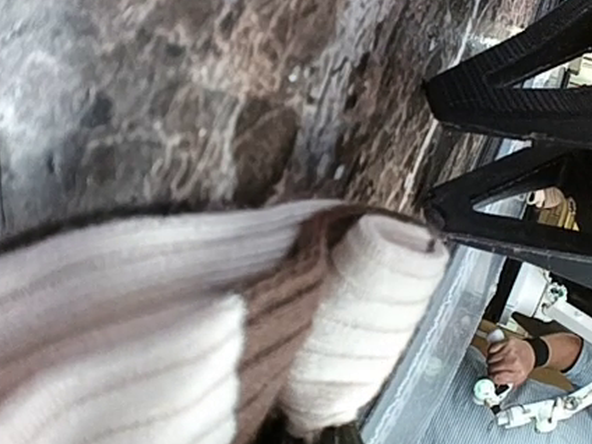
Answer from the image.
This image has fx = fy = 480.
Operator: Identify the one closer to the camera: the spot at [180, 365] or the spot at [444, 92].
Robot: the spot at [180, 365]
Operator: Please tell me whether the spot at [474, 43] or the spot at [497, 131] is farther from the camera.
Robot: the spot at [474, 43]
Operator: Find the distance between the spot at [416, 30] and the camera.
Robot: 9.8 centimetres
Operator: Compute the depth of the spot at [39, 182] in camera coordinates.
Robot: 3.9 centimetres
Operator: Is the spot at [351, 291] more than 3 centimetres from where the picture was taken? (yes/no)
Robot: yes
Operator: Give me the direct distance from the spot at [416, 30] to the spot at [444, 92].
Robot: 1.9 centimetres
